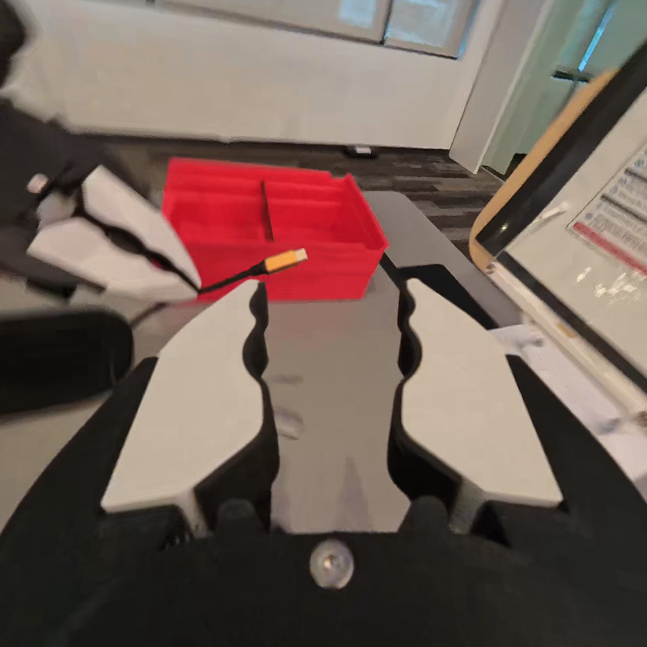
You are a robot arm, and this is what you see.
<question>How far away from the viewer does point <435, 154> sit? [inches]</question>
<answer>about 134.1 inches</answer>
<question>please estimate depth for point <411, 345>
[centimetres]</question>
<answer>about 9.8 centimetres</answer>
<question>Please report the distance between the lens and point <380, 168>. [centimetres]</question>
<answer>about 291.4 centimetres</answer>
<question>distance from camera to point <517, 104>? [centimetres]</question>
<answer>about 299.9 centimetres</answer>
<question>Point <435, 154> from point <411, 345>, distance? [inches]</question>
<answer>about 150.9 inches</answer>
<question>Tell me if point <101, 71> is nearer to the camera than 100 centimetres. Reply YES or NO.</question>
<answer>NO</answer>
